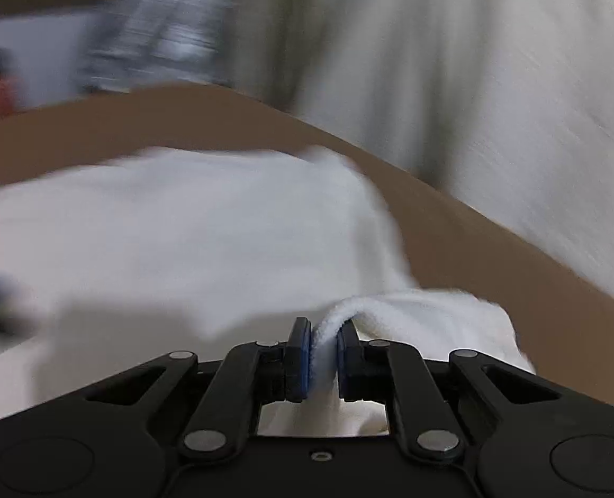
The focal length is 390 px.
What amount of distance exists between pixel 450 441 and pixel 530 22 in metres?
0.734

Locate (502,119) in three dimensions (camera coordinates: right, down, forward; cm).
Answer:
(33.4, -22.0, 59.6)

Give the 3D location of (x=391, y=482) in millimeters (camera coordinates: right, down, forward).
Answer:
(12, 33, 48)

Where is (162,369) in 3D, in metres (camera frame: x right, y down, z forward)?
(-0.033, 0.028, 0.084)

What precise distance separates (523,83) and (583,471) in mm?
698

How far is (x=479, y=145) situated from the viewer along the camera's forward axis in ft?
2.030

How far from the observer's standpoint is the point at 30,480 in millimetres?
39

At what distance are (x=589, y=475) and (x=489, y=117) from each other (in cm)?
67.8

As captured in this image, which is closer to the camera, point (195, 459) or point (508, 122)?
point (195, 459)

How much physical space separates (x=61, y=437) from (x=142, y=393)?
27 millimetres

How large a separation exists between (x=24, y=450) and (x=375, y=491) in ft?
0.179

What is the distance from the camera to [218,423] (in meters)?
0.063

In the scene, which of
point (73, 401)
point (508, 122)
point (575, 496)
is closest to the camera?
point (575, 496)

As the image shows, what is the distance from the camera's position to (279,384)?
96mm

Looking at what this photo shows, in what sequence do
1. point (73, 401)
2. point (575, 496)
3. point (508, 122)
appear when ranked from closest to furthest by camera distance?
point (575, 496) → point (73, 401) → point (508, 122)

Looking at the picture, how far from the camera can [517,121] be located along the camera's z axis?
585 mm

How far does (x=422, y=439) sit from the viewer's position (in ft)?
0.184

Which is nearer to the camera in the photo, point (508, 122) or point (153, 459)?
point (153, 459)

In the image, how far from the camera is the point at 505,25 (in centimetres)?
55.0

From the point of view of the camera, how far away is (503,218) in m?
0.613

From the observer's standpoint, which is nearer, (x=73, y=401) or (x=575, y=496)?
(x=575, y=496)

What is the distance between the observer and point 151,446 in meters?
0.053
